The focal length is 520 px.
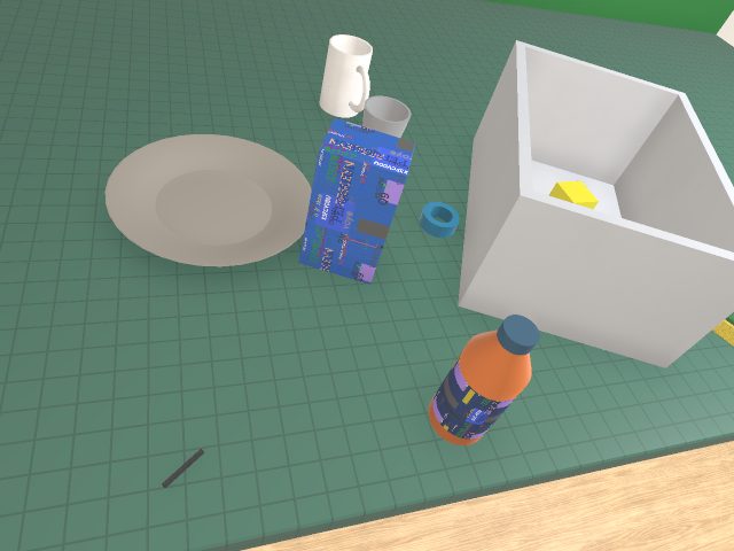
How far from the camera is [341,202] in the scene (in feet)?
1.72

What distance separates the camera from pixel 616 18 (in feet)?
4.92

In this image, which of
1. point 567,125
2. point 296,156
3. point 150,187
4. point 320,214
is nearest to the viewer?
point 320,214

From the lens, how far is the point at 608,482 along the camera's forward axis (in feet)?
4.43

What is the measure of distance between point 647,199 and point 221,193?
0.59 meters

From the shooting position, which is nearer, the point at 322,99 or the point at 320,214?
the point at 320,214

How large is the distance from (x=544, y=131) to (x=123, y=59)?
670 millimetres

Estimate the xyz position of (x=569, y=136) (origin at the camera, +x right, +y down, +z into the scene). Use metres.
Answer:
(0.322, -0.221, 0.820)

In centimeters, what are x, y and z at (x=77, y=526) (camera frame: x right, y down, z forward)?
(-21.3, 18.4, 37.9)

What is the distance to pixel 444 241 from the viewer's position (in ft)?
2.23

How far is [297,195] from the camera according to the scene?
652 millimetres

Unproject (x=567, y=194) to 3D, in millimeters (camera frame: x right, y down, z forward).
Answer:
(283, -114, 731)

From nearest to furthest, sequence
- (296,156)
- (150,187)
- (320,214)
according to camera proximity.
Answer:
(320,214) → (150,187) → (296,156)

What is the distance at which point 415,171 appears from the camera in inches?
30.39

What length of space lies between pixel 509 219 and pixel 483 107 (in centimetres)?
52.2

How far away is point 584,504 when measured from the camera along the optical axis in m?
1.29

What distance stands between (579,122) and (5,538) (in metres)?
0.84

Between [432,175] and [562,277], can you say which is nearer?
[562,277]

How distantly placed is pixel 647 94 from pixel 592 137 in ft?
0.31

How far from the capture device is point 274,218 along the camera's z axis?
24.83 inches

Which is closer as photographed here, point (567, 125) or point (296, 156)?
point (296, 156)

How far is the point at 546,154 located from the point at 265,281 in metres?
0.54

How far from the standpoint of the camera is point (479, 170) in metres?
0.73
